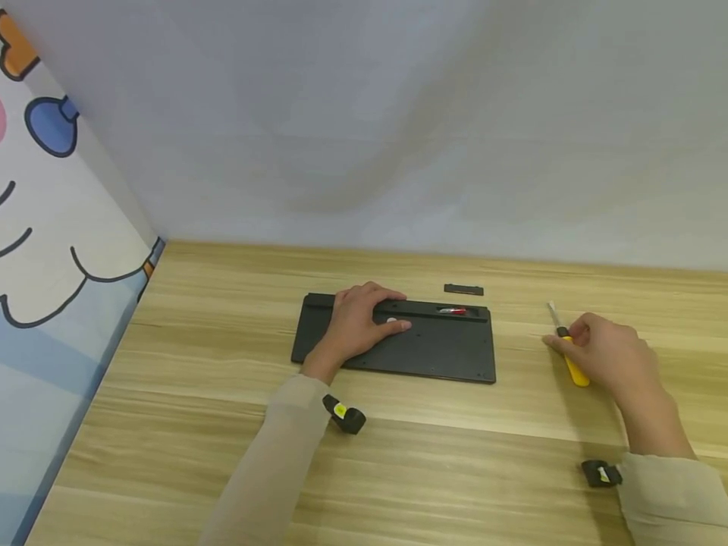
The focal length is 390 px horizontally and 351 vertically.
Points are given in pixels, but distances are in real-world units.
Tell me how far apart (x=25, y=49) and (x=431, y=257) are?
0.61 metres

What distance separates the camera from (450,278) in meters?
0.64

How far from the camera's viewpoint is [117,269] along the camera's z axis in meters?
0.58

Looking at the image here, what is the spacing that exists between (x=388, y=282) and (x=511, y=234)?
0.21 metres

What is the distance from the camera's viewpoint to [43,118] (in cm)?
42.9

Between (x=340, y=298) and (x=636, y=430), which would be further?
(x=340, y=298)

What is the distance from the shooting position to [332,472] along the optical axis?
18.80 inches

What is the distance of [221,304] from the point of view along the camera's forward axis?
0.61m

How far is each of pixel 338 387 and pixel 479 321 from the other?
9.01 inches

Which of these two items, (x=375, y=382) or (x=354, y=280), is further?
(x=354, y=280)

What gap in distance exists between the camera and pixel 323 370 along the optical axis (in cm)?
47.3

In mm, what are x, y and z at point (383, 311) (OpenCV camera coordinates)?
(29, 64, 593)

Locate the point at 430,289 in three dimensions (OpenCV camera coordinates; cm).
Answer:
(10.5, 2.9, 63.0)

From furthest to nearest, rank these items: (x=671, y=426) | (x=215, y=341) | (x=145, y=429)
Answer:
(x=215, y=341) > (x=145, y=429) > (x=671, y=426)

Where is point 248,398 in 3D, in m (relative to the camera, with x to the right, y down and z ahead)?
(-0.161, 0.193, 0.525)

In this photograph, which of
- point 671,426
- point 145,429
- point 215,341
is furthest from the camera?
point 215,341

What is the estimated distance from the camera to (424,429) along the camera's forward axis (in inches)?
20.08

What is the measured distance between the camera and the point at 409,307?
590mm

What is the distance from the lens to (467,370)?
545 millimetres

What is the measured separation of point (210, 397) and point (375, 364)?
239 millimetres

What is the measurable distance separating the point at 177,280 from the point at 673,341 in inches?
29.40

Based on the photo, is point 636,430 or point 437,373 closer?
point 636,430

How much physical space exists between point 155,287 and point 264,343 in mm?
232
